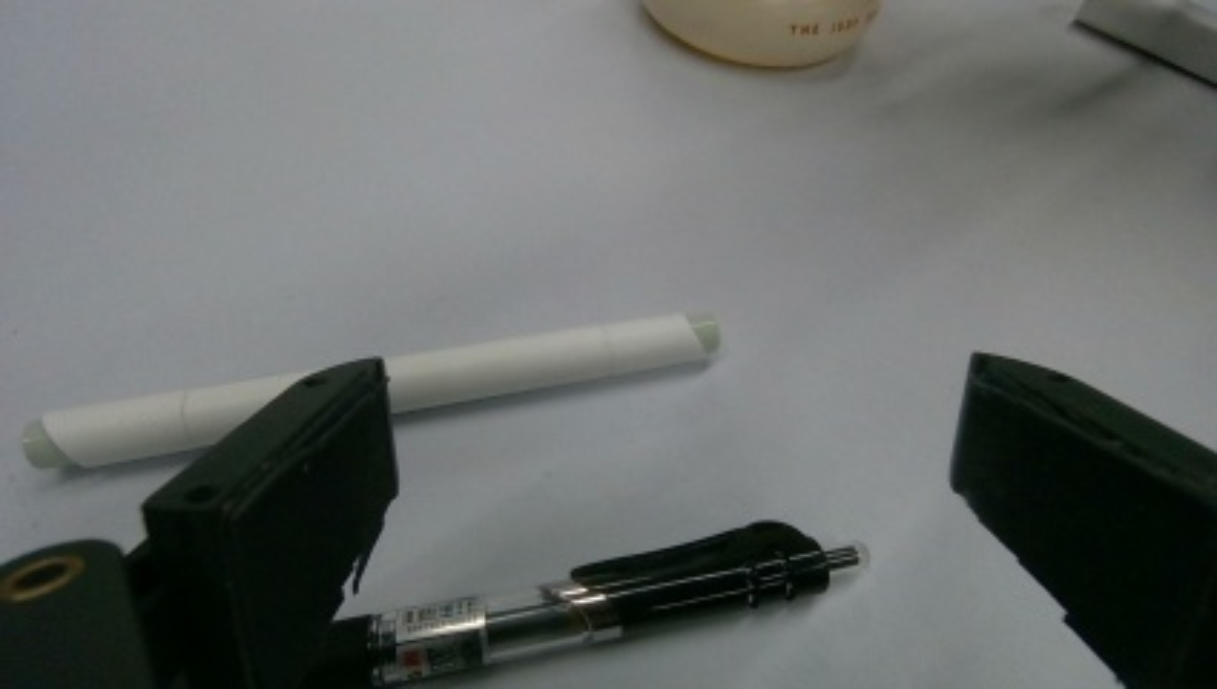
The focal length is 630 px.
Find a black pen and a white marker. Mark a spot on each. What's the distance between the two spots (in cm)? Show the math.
Black pen: pixel (759, 564), depth ≈ 12.5 cm
White marker: pixel (176, 423), depth ≈ 12.7 cm
Difference in the image plane ≈ 12.2 cm
Depth difference = 12.7 - 12.5 = 0.2 cm
Total distance = √(difference in the image plane² + depth difference²) = √(12.2² + 0.2²) = 12.2 cm
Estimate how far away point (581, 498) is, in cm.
13.8
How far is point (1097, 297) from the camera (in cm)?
19.2
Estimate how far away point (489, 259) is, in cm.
17.7
